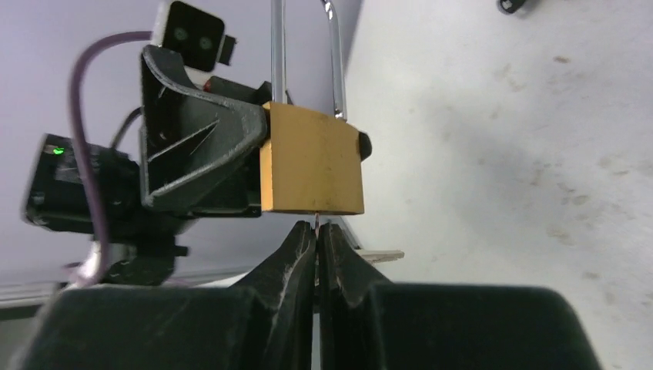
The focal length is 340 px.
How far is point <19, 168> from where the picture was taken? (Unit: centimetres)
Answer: Approximately 57.5 cm
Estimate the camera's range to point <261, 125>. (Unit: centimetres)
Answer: Approximately 13.3 cm
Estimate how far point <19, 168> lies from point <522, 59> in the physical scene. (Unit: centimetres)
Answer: Approximately 76.6 cm
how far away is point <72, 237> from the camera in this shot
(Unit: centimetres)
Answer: Approximately 66.0 cm
